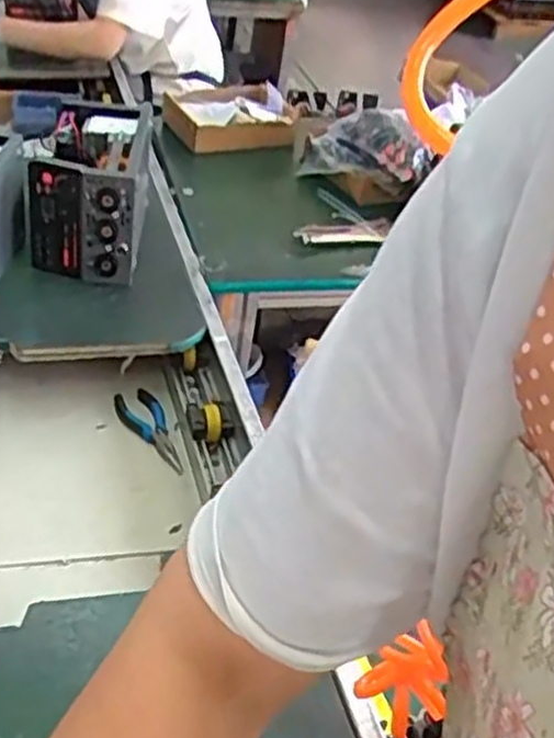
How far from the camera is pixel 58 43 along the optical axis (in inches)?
77.30

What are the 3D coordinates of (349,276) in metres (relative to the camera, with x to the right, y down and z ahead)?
(0.107, -0.135, 1.333)

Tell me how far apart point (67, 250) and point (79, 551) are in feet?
1.518

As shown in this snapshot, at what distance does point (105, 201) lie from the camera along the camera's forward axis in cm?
114.4

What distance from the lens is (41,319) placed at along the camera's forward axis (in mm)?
1099

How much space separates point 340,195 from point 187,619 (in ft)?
4.115

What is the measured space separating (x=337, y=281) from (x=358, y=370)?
1052 mm

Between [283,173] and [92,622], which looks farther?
[283,173]

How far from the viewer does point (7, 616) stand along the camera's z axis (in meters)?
0.835

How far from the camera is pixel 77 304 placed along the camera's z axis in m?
1.141

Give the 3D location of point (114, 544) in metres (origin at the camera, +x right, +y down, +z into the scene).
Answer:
(-0.178, 0.193, 0.890)

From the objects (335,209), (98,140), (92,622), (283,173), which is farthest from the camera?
(283,173)

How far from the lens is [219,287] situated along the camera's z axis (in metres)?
1.268

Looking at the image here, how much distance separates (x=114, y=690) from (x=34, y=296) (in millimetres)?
891

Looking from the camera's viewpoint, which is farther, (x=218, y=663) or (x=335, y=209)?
(x=335, y=209)

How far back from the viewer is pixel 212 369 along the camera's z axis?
3.695ft

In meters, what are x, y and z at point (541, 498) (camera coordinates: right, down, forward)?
(0.075, 0.038, 0.246)

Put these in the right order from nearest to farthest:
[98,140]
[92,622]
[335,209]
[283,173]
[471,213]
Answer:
[471,213] → [92,622] → [98,140] → [335,209] → [283,173]

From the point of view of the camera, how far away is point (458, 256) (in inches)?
9.98

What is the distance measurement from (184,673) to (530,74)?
0.798 ft

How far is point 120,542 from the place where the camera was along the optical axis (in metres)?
0.894

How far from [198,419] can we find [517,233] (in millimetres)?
809
